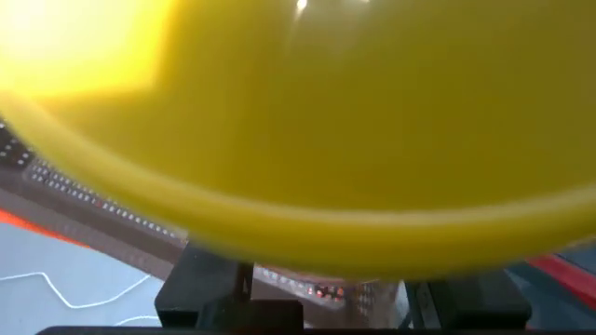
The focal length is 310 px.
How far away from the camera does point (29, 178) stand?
1.345ft
